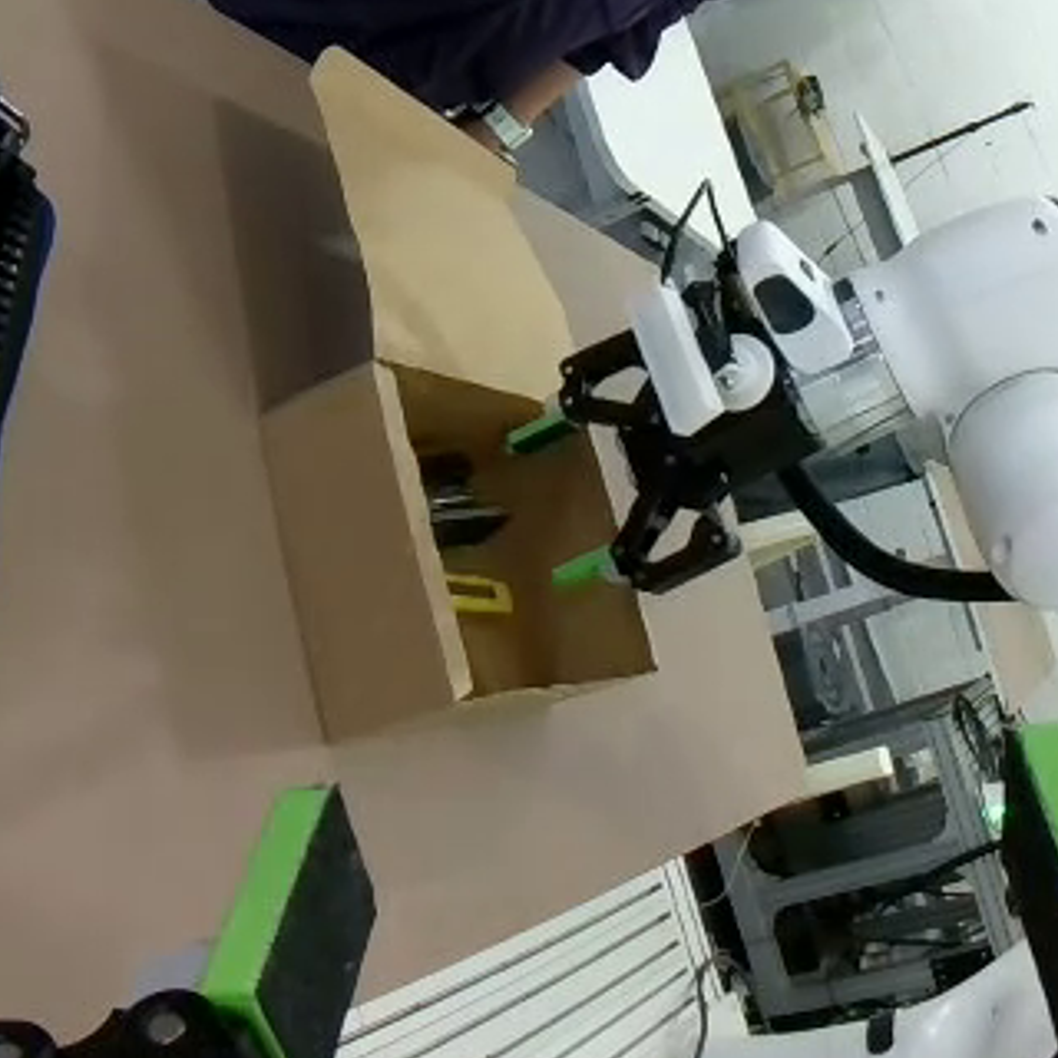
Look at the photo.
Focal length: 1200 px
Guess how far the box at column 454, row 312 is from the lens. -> 27.7 inches
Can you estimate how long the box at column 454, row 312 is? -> 16.0 inches
